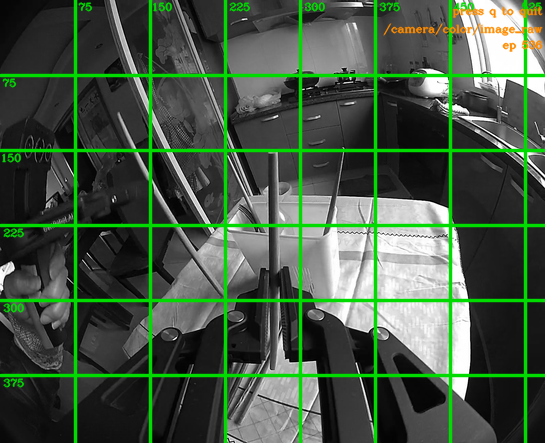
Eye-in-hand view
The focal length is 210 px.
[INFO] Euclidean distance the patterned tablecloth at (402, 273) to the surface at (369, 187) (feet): 5.0
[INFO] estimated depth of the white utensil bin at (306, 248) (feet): 0.8
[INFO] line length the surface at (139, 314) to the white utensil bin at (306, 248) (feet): 5.6
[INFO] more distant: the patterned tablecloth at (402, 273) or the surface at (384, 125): surface at (384, 125)
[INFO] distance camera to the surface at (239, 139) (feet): 5.5
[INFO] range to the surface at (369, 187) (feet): 5.4
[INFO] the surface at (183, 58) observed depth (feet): 3.1
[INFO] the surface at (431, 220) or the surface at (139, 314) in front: surface at (431, 220)
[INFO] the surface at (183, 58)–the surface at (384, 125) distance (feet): 5.3
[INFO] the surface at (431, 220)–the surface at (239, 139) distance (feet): 5.4
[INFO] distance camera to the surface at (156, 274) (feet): 5.4
